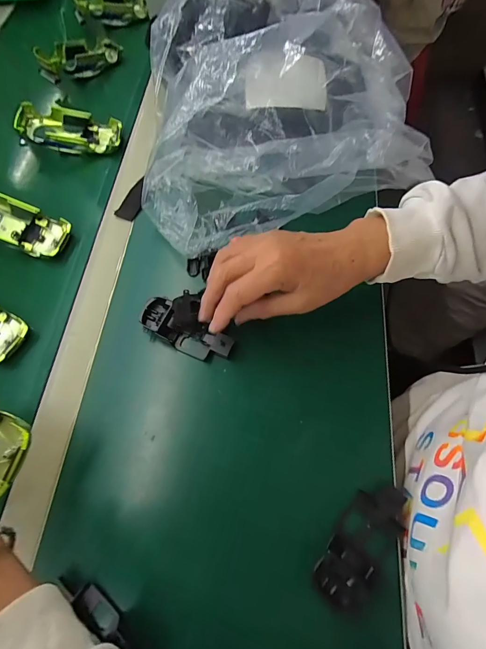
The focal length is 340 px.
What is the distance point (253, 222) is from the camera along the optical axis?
0.40 metres

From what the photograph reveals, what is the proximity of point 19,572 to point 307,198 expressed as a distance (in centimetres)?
41.0

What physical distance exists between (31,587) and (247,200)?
39.9cm

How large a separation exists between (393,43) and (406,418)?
1.378 ft

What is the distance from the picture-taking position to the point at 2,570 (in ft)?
0.65

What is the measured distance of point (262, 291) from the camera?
0.28 meters

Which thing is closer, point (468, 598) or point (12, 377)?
point (468, 598)

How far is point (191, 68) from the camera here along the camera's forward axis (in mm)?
393

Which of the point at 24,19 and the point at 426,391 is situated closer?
the point at 426,391

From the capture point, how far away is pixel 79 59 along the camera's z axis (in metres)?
0.51

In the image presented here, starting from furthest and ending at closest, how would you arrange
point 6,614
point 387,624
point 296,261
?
point 387,624
point 296,261
point 6,614

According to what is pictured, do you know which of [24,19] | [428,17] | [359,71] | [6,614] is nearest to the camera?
[6,614]

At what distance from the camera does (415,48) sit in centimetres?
91.6

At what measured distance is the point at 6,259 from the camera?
0.39 m

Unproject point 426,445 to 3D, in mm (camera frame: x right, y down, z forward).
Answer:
(169, 110, 323)

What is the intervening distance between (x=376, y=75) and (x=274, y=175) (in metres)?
0.15

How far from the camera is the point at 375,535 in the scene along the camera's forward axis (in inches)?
11.57

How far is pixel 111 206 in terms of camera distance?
0.52 metres

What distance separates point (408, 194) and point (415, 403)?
22.5 centimetres

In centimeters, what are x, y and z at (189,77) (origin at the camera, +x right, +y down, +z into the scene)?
(-6.5, -29.9, 40.1)

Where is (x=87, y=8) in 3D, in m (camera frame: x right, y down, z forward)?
(-0.263, -0.533, 0.551)

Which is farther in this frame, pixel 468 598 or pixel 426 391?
pixel 426 391

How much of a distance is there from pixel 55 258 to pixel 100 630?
36.6 centimetres
